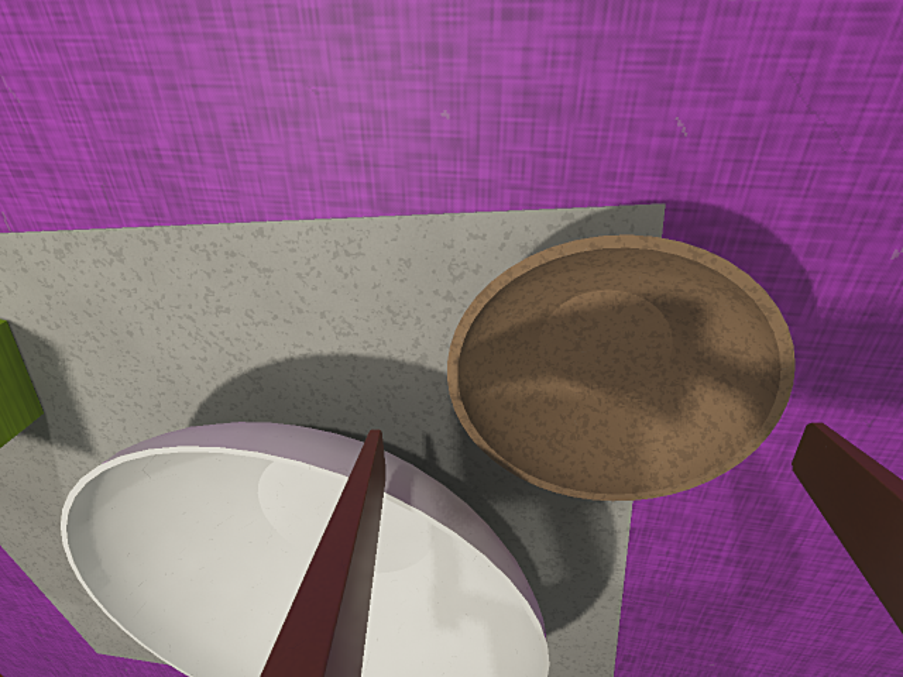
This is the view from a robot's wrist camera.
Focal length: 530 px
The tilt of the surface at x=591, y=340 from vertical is 90 deg.
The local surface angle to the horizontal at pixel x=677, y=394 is 36 deg.
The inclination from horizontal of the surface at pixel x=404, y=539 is 0 deg.
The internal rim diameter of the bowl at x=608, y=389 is 3 inches.
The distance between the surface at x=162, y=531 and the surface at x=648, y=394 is 8 inches.
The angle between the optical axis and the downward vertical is 35 deg.
